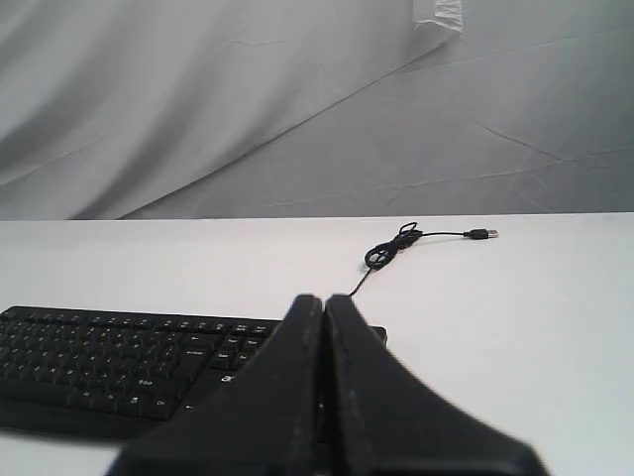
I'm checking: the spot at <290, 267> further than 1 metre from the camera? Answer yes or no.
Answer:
no
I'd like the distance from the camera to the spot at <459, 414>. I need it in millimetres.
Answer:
around 66 millimetres
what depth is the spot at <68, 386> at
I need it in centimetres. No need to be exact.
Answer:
around 42 centimetres
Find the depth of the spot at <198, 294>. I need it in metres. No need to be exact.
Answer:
around 0.58 metres
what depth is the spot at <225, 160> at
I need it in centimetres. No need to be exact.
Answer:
around 84 centimetres
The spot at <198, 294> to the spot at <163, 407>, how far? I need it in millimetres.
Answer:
around 204 millimetres
